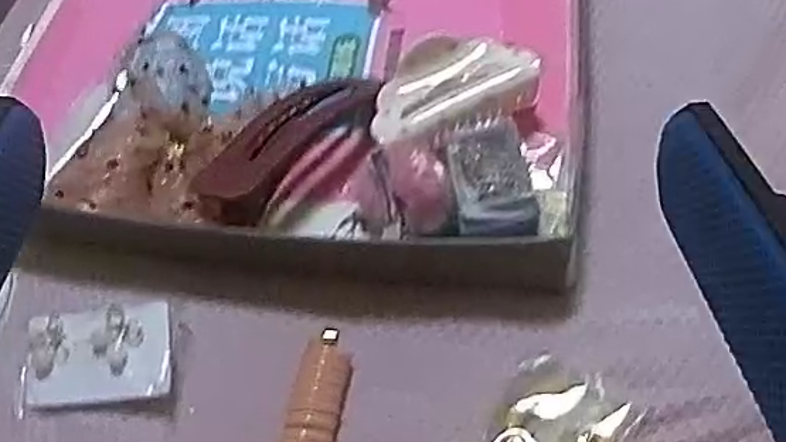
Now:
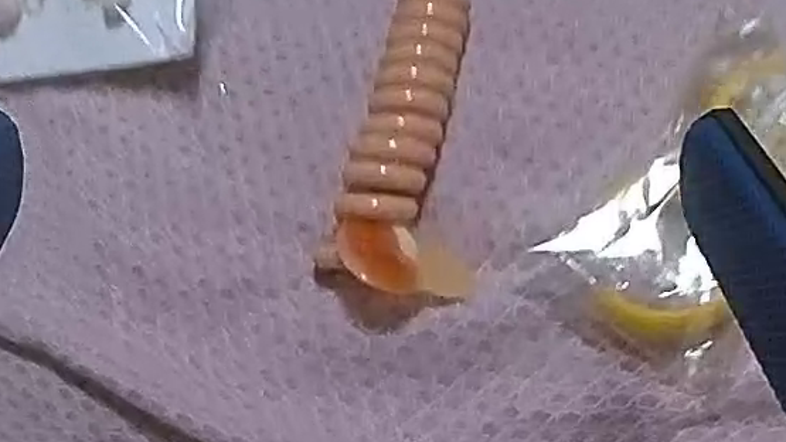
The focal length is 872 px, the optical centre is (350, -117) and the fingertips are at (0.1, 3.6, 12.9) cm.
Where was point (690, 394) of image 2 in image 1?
out of view
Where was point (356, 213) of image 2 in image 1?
out of view
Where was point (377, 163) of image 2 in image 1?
out of view
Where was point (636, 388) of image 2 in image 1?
out of view
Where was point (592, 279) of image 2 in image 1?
out of view
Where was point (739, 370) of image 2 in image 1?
out of view
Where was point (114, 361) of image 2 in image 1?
out of view
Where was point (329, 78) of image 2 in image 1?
[259, 408]
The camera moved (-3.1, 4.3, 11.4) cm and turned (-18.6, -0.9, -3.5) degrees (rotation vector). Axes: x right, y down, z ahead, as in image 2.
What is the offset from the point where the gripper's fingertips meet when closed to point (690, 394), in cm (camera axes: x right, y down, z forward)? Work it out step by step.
Same point in image 1: out of view, so can't triangulate
Estimated depth ~ 14.3 cm
Right of the camera ~ 6.8 cm
Down from the camera ~ 10.2 cm
From the fingertips = (right, down, depth) - fingertips = (6.8, 10.2, 14.3) - (0.1, 3.6, 12.9) = (6.7, 6.6, 1.4) cm
Between the fingers? no
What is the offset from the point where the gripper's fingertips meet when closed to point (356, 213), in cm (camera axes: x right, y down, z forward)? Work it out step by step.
Same point in image 1: out of view, so can't triangulate
Estimated depth ~ 17.4 cm
Right of the camera ~ 0.1 cm
Down from the camera ~ 6.9 cm
From the fingertips = (right, down, depth) - fingertips = (0.1, 6.9, 17.4) - (0.1, 3.6, 12.9) = (0.0, 3.3, 4.5) cm
Between the fingers? no
